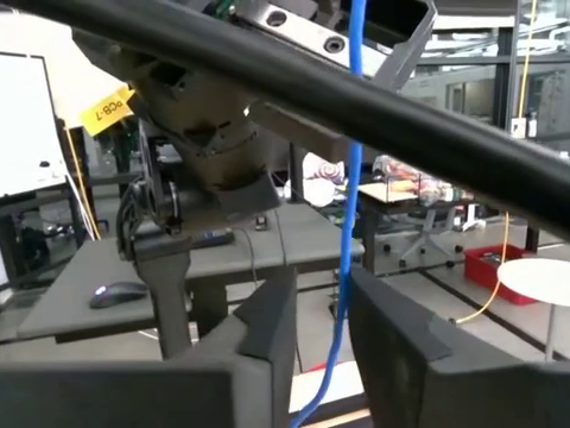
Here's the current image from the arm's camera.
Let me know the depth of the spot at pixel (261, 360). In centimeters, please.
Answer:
5.8 cm from the camera.
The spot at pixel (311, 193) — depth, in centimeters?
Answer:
About 308.0 cm.
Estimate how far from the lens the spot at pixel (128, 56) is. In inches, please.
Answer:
It's 5.2 in away.
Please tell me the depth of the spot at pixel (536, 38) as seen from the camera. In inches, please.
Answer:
I'd say 159.7 in.
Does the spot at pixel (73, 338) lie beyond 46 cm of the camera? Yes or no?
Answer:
yes
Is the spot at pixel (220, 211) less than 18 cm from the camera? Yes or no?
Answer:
no
